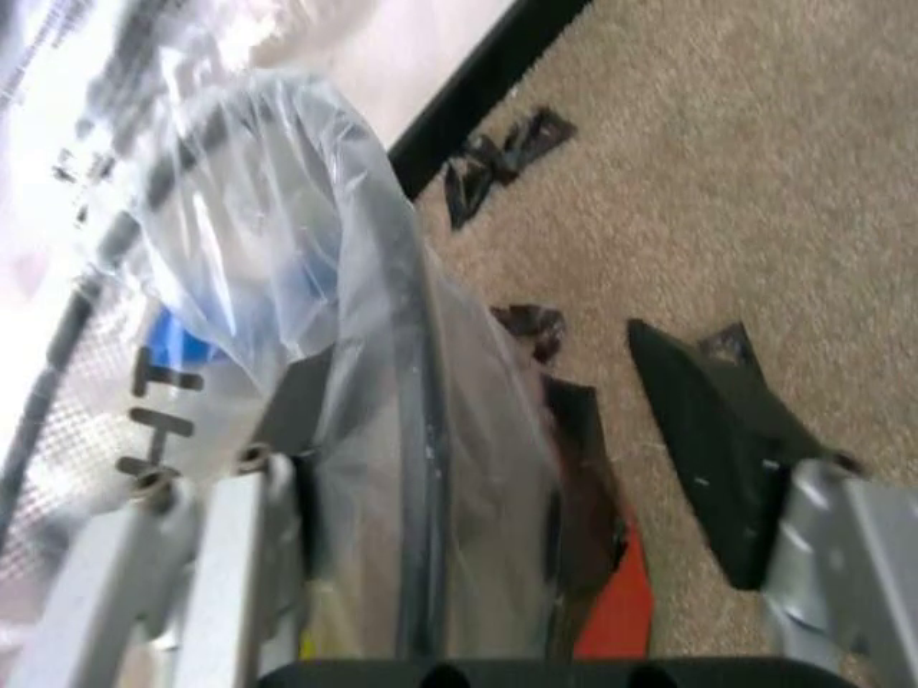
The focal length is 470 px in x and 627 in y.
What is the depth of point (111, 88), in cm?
28.4
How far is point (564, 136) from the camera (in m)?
0.397
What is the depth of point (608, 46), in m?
0.392
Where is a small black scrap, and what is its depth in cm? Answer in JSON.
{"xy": [482, 164], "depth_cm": 43.9}
